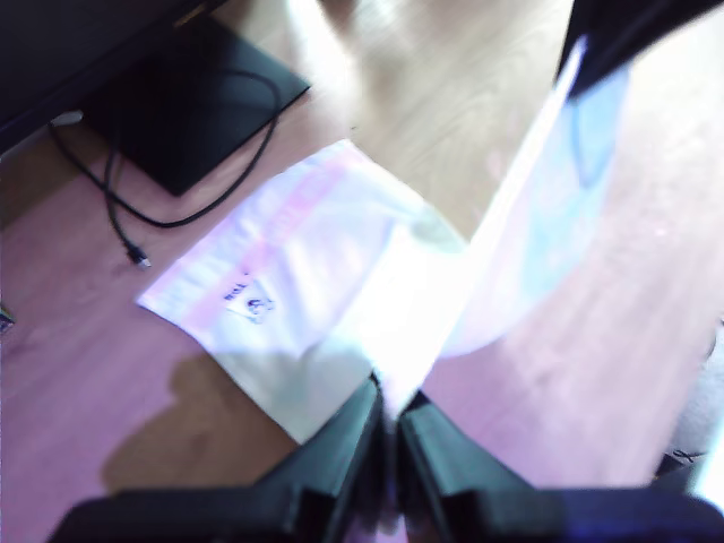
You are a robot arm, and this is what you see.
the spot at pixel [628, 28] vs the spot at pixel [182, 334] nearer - The spot at pixel [628, 28].
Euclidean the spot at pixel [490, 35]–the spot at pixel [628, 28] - 40.7cm.
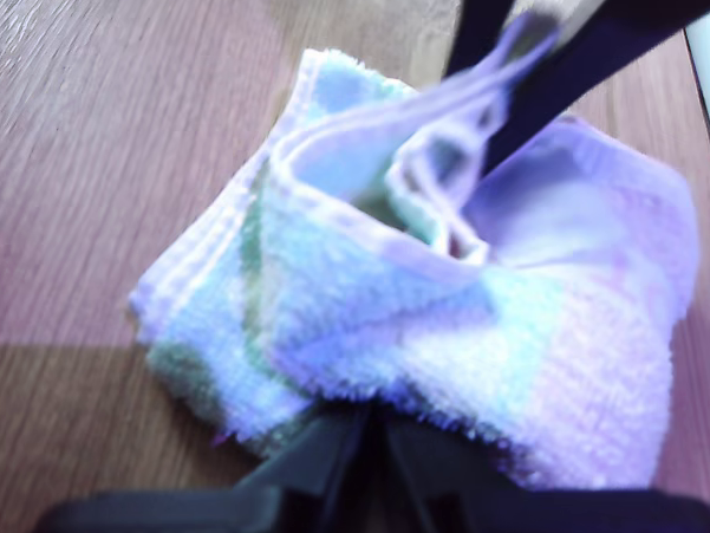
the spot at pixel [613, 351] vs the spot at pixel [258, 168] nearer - The spot at pixel [613, 351].
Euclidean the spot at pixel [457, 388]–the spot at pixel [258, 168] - 8.2cm.
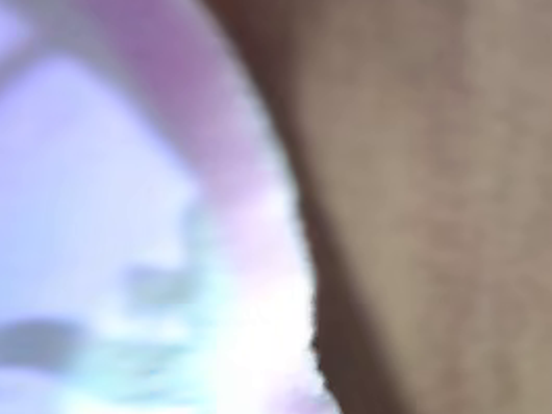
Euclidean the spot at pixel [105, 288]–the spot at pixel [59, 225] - 1.2cm.
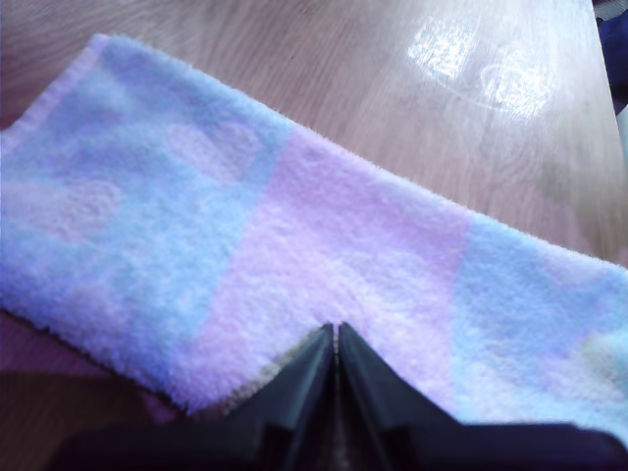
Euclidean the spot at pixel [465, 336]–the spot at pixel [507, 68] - 24.9cm.
